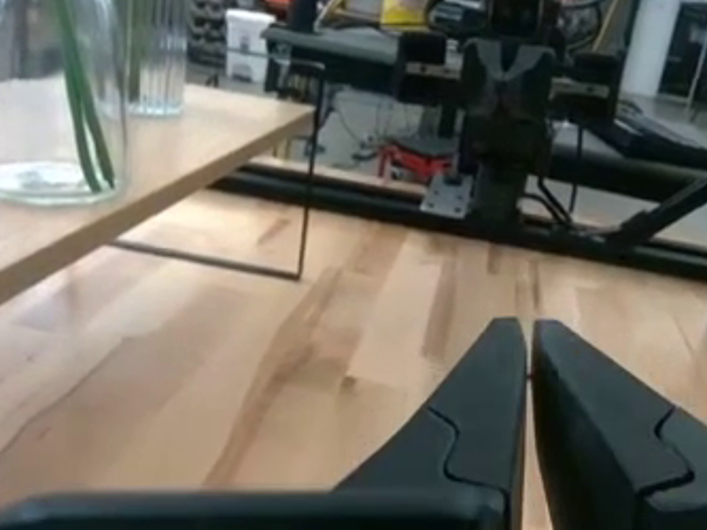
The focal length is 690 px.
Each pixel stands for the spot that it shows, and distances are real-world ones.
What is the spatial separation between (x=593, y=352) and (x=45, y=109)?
25.9cm

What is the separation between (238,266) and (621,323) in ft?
1.109

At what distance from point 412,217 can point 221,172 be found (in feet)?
1.269

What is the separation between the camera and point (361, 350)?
1.634 ft

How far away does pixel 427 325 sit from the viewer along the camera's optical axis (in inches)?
21.51

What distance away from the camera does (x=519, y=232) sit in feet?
2.382

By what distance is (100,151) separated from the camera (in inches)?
11.66

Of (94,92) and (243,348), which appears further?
(243,348)

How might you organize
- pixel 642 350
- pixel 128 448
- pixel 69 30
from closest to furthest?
pixel 69 30, pixel 128 448, pixel 642 350

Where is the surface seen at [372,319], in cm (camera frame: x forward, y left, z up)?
(54.4, -1.7, -4.2)

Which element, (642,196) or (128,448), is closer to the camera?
(128,448)

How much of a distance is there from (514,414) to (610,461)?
0.037 feet

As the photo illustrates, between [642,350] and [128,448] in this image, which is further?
[642,350]

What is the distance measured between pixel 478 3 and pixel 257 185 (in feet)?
1.056

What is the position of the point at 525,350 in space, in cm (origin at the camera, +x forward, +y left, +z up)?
(9.1, -2.3, -1.2)

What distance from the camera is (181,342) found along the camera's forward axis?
0.490m

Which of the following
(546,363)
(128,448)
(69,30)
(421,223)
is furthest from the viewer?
(421,223)

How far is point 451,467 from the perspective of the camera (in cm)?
6.2

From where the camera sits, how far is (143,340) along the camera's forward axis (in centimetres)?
48.6

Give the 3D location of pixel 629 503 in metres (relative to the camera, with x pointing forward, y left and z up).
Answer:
(0.058, -0.024, -0.021)

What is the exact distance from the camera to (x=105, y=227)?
0.281 m

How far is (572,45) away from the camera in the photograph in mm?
554

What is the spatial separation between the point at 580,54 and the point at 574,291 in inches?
8.83
